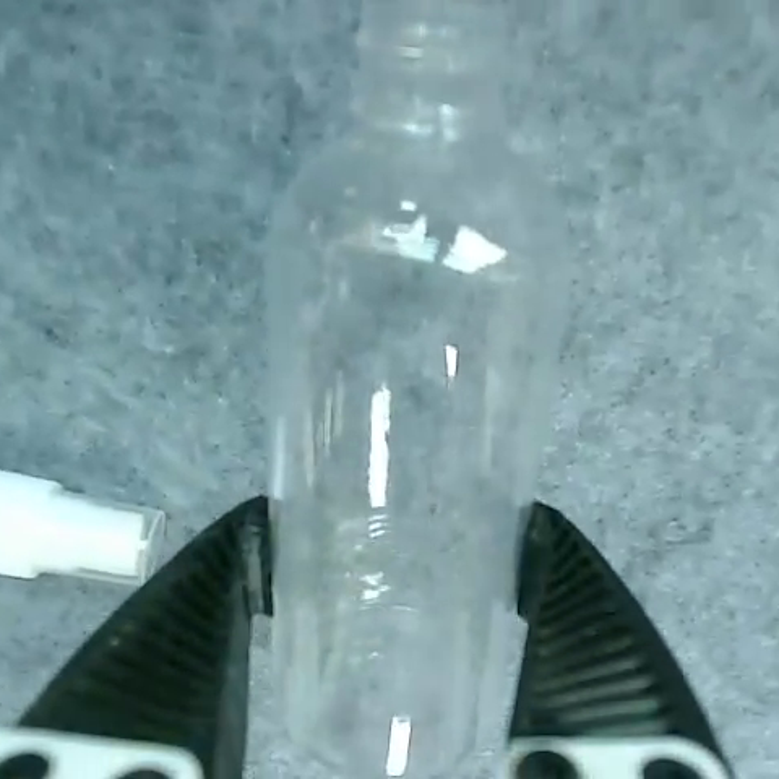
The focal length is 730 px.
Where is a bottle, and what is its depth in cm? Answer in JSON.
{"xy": [416, 247], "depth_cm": 13.5}
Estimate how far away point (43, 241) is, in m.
0.152
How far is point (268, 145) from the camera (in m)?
0.146
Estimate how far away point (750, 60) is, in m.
0.142
